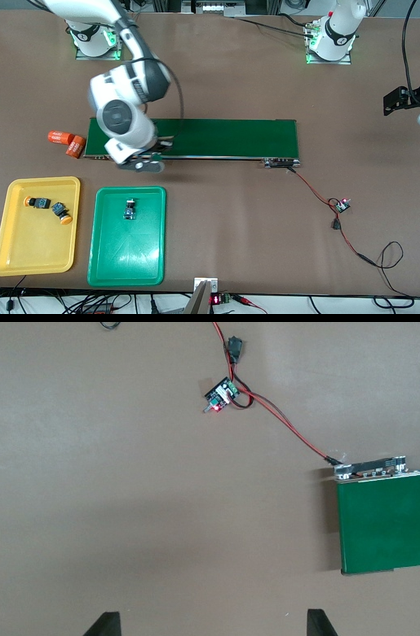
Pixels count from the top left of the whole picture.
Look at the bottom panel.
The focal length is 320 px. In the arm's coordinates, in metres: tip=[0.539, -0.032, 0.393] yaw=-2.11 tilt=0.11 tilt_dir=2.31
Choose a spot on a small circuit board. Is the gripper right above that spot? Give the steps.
Small circuit board: at (222, 394)
Spot straight below the gripper: (237, 489)
Error right in the image ≈ -0.021 m
Error up in the image ≈ 0.159 m
Image right, in the arm's axes = (cos(yaw), sin(yaw)) = (cos(-2.11), sin(-2.11)) = (-0.513, -0.858)
Image up, in the arm's axes = (-sin(yaw), cos(yaw)) = (0.858, -0.513)
Move = error right * image right + error up * image up = -0.021 * (-0.513, -0.858) + 0.159 * (0.858, -0.513) = (0.147, -0.064) m
Goal = tip + move = (0.539, -0.032) + (0.147, -0.064) = (0.686, -0.096) m
Length of the move = sqrt(0.147^2 + (-0.064)^2) = 0.160 m
Lined up (within 0.02 m)? 0.160 >= 0.02, so no
